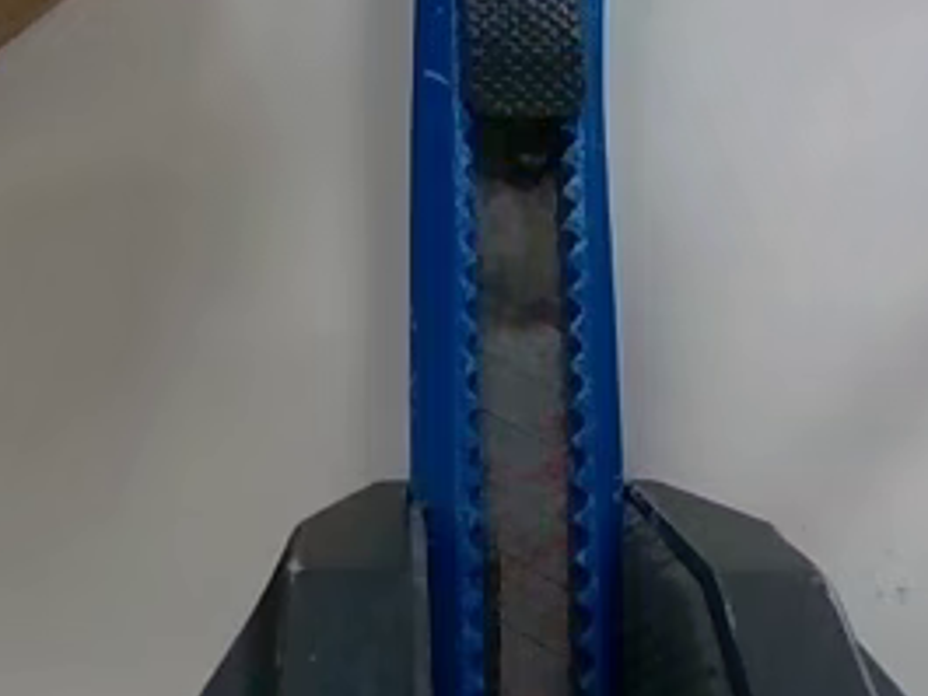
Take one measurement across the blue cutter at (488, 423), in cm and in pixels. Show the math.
Real span ≈ 1.4 cm
Edges: (412, 426), (619, 420)
Span in the image = √((619 - 412)² + (426 - 420)²) = 207 px
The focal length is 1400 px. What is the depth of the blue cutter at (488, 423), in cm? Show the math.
Distance = focal length · real span / span in the image = 1400 · 1.4 / 207 = 9.5 cm
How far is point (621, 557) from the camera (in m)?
0.09
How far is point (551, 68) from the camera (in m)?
0.10
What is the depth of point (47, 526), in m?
0.11
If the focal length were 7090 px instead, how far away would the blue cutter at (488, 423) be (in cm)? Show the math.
Distance = focal length · real span / span in the image = 7090 · 1.4 / 207 = 48.0 cm
